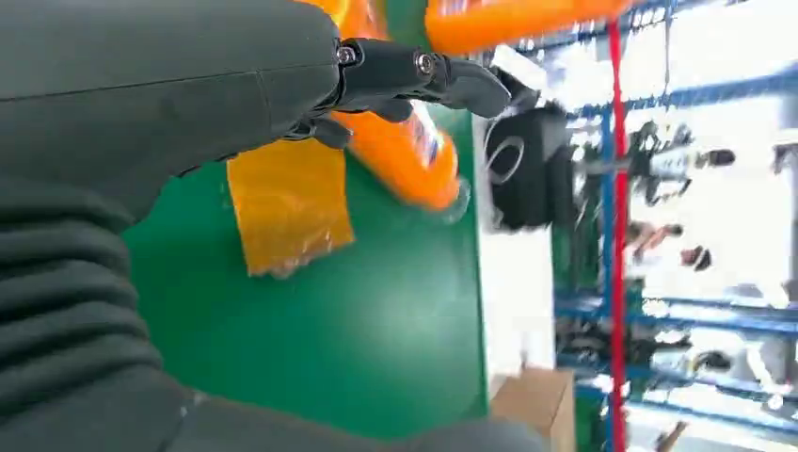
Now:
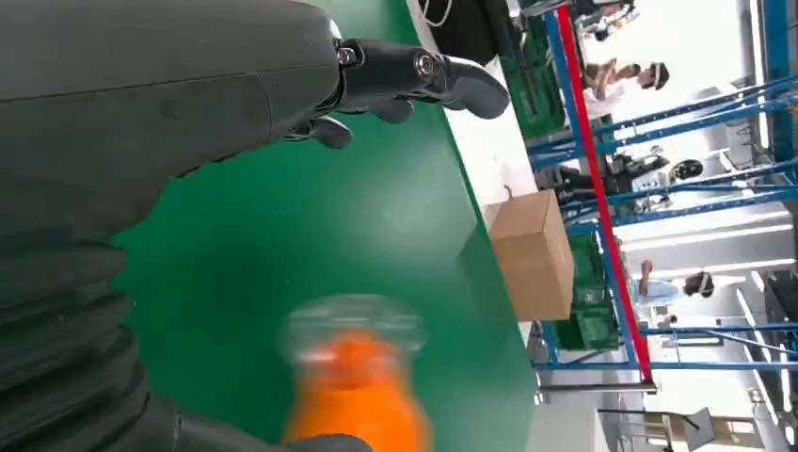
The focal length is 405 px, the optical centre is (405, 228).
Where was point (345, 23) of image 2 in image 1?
hidden
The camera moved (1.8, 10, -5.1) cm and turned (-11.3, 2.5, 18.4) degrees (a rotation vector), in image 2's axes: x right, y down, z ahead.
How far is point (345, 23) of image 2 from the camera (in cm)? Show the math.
Match in image 1: hidden, so can't triangulate
Depth ≈ 50.9 cm
